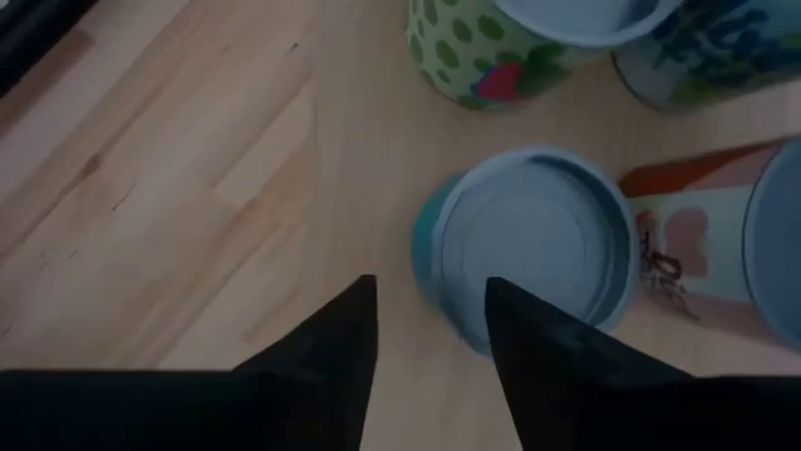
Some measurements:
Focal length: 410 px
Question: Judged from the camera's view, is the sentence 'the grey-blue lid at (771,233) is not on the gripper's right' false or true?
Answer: false

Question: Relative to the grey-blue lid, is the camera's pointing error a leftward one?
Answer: yes

